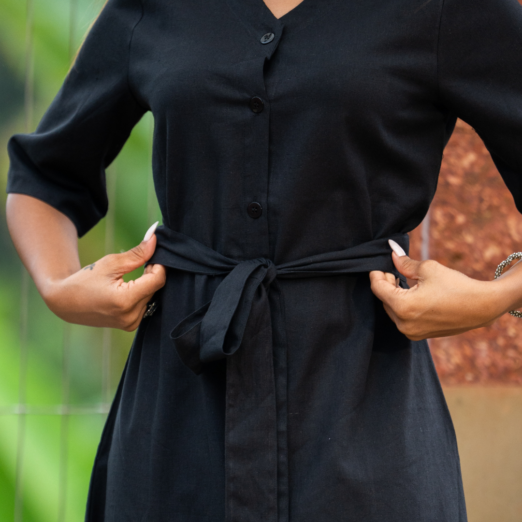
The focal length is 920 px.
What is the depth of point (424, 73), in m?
1.186
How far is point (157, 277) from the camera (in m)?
1.264
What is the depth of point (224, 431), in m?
1.199
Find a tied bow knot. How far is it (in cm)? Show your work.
Pixel: (223, 314)
Endpoints: (184, 363), (268, 259)
Size in pixels = √((268 - 184)² + (363 - 259)²) = 134 px
True size ≈ 17.0 cm
Distance = focal length × true size / size in pixels = 920 × 17.0 / 134 = 116.7 cm
